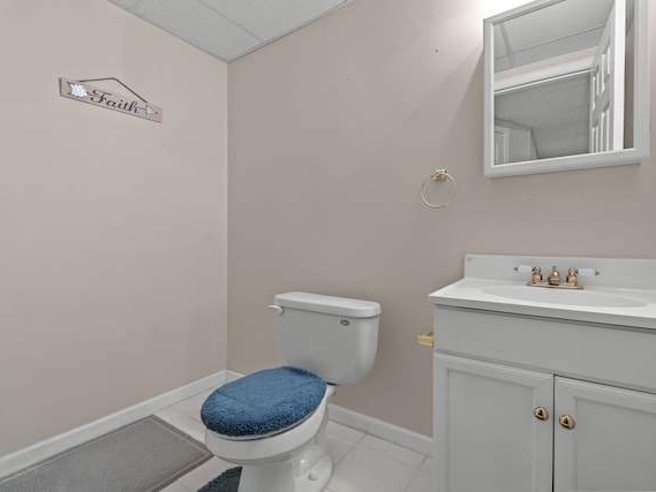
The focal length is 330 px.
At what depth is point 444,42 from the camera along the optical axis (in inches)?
55.4

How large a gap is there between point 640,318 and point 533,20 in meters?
1.12

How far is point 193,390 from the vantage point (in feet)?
6.88

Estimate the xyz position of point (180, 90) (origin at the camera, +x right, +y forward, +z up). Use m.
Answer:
(-0.90, 2.02, 0.95)

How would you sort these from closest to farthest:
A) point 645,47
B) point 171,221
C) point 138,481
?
1. point 645,47
2. point 138,481
3. point 171,221

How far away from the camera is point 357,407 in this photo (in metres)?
1.71

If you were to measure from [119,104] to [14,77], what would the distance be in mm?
398

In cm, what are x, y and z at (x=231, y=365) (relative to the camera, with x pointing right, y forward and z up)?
(-67, 228, -83)

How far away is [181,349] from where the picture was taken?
81.0 inches

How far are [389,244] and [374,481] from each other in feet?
3.35

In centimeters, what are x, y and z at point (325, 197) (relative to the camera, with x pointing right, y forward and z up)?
(-1, 178, 26)

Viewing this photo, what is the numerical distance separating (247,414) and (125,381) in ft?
3.70

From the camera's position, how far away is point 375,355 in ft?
5.01

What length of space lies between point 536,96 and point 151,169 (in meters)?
1.94

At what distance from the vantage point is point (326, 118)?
1.78 m

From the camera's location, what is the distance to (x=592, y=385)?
0.78 metres

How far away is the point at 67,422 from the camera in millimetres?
1596

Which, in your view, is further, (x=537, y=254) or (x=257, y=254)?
(x=257, y=254)

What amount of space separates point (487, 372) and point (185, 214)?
1852 mm

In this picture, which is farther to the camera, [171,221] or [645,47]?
[171,221]

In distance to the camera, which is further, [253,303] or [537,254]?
[253,303]

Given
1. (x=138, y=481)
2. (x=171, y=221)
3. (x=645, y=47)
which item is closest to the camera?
(x=645, y=47)

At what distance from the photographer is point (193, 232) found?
2108 millimetres
